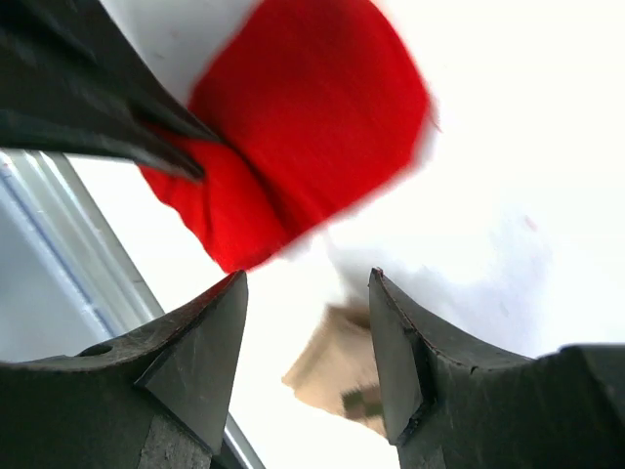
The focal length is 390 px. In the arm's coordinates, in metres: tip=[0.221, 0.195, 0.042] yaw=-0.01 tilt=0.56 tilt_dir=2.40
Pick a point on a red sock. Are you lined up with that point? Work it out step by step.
Red sock: pixel (315, 95)
Spot straight below the gripper: (340, 240)
Gap right in the picture ≈ -0.009 m
Gap up in the picture ≈ 0.064 m
Picture right, in the arm's axes = (cos(yaw), sin(yaw)) = (cos(-0.01), sin(-0.01)) = (1.000, -0.010)
Picture up, in the arm's axes = (-sin(yaw), cos(yaw)) = (0.010, 1.000)
Move = gap right * picture right + gap up * picture up = -0.009 * (1.000, -0.010) + 0.064 * (0.010, 1.000) = (-0.008, 0.064) m
Goal = tip + move = (0.221, 0.195) + (-0.008, 0.064) = (0.213, 0.259) m
Length of the move = sqrt((-0.008)^2 + 0.064^2) = 0.064 m
Lined up (within 0.02 m)? 0.064 >= 0.02, so no
